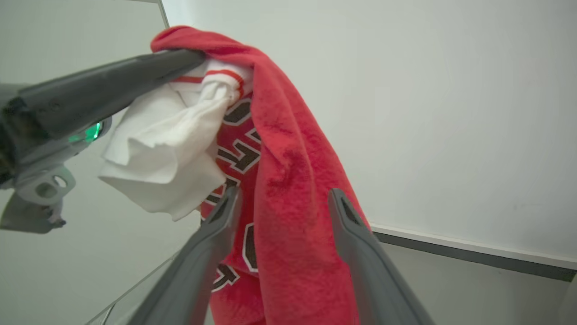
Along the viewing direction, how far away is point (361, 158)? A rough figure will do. The depth is 69 centimeters.
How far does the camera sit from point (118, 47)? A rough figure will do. Maybe 61 centimeters.
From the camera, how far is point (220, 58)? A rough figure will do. That's 11 centimeters.
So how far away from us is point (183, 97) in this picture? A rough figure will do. The depth is 11 centimeters.
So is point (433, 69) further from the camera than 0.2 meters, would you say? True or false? True.
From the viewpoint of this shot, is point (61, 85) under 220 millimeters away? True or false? True.
